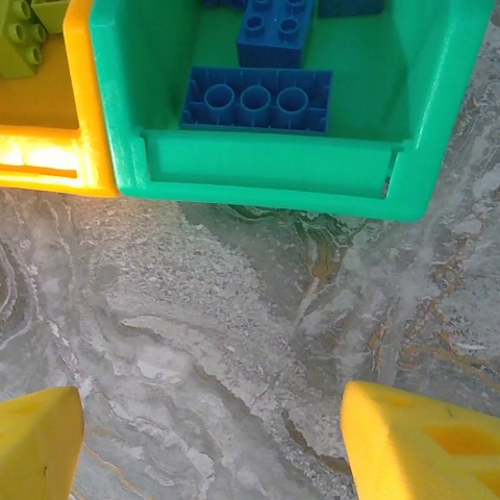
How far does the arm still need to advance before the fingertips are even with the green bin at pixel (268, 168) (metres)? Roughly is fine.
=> 0.08
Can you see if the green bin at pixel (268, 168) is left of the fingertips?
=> nope
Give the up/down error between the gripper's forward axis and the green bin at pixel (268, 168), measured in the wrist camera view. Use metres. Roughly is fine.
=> 0.03 up
